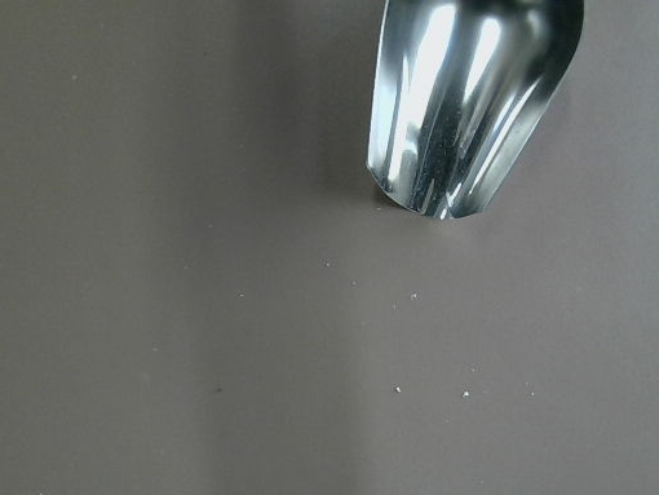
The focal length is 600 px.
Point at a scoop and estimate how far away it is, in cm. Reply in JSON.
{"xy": [470, 70], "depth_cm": 30.7}
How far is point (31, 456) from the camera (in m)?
0.364
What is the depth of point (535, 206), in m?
0.335
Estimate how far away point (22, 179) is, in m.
0.350
